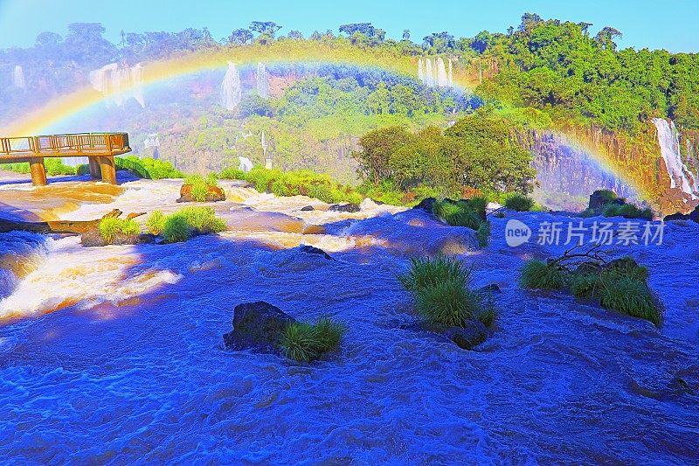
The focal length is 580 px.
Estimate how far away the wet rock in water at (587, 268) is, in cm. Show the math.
Endpoints: (575, 270), (602, 269)
Actual size ≈ 37.5 cm
Size in the image = sqrt((602 - 575)^2 + (270 - 269)^2) = 27 px
Distance from the camera = focal length * actual size / size in the image = 580 * 37.5 / 27 = 805.6 cm
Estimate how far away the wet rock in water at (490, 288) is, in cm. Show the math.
Endpoints: (480, 288), (500, 288)
Actual size ≈ 27.8 cm
Size in the image = 500 - 480 = 20 px
Distance from the camera = focal length * actual size / size in the image = 580 * 27.8 / 20 = 806.2 cm
